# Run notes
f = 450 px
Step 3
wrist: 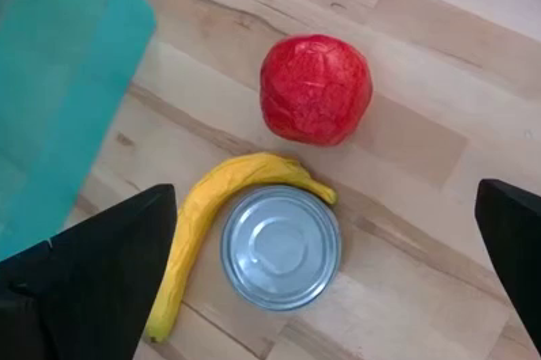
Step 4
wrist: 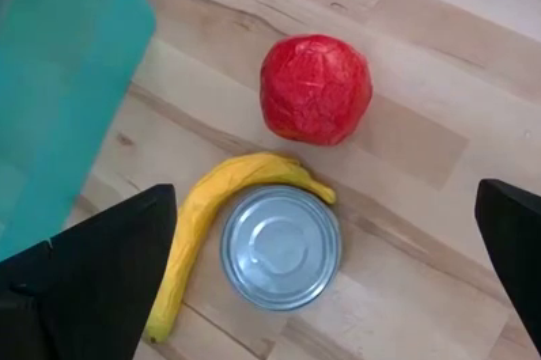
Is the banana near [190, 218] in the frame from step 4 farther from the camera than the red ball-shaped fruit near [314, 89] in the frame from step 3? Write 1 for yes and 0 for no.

1

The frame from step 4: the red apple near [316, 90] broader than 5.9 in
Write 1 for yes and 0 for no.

0

